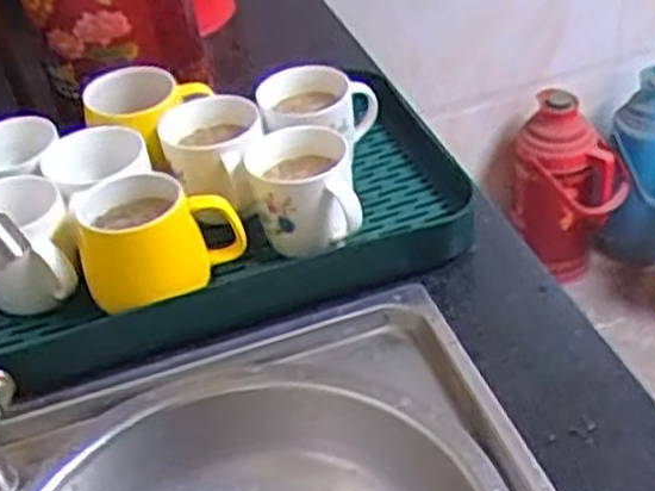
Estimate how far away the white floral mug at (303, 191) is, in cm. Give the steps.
Edges: (286, 127), (325, 251)
Actual size ≈ 10.4 cm
Size in the image = √((325 − 286)² + (251 − 127)²) = 130 px
Focal length ≈ 900 px
Distance from the camera = focal length × actual size / size in the image = 900 × 10.4 / 130 = 72.0 cm
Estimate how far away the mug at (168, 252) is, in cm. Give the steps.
Edges: (80, 262), (239, 215)
Actual size ≈ 12.5 cm
Size in the image = √((239 − 80)² + (262 − 215)²) = 166 px
Distance from the camera = focal length × actual size / size in the image = 900 × 12.5 / 166 = 67.8 cm
